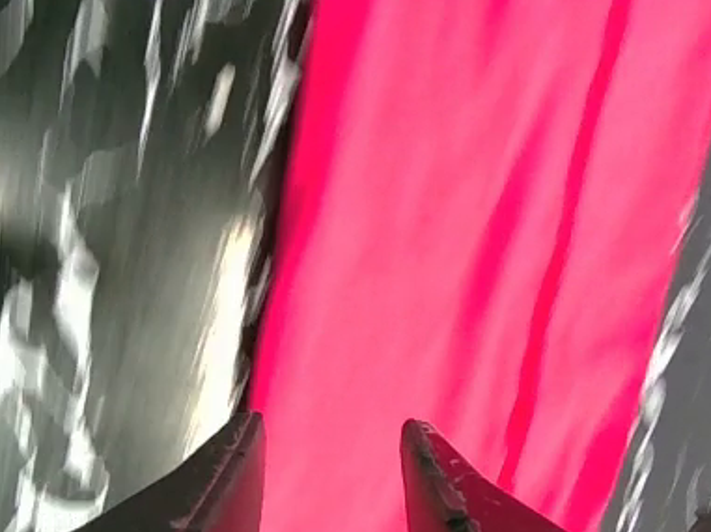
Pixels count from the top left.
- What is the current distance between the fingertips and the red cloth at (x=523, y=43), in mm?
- Distance from the claw tips to the red cloth is estimated at 192 mm.
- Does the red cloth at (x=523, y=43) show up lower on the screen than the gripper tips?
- No.
